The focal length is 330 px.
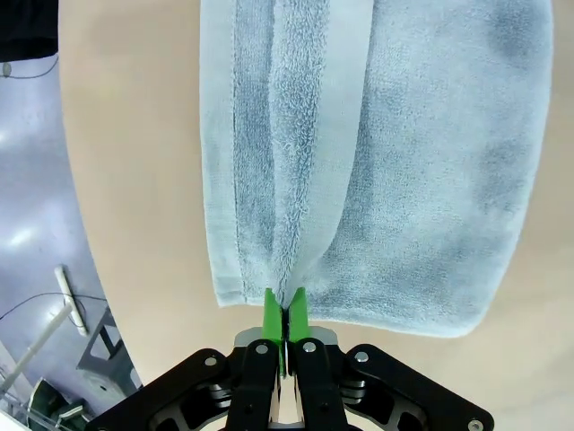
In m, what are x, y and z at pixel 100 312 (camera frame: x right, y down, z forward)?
(-1.037, 0.514, 1.573)

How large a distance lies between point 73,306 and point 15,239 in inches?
21.92

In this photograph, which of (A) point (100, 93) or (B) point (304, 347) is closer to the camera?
(B) point (304, 347)

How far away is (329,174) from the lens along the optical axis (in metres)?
0.146

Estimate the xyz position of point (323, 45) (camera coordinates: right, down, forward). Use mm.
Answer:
(16, -73, 122)

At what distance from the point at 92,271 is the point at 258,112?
5.367 ft

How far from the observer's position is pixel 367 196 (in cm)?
15.1

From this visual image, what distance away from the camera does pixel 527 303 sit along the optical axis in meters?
0.176

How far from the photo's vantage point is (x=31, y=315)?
177.8 cm

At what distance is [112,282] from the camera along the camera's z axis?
213 millimetres

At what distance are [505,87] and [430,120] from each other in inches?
1.81

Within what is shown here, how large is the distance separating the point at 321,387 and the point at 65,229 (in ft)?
5.468

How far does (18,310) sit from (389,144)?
2747 mm

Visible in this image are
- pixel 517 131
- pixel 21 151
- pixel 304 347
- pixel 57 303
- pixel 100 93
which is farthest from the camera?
pixel 57 303

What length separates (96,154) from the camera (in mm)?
170

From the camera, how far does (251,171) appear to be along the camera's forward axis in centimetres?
16.0

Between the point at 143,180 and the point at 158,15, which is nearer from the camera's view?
the point at 158,15

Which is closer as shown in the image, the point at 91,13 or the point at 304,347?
the point at 304,347

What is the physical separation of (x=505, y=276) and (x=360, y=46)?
159 mm

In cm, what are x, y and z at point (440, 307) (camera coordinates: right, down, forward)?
(9.0, 5.0, 17.0)

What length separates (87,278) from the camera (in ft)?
4.814

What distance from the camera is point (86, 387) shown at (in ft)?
6.810

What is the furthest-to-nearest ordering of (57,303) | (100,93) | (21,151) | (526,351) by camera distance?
(57,303), (21,151), (526,351), (100,93)
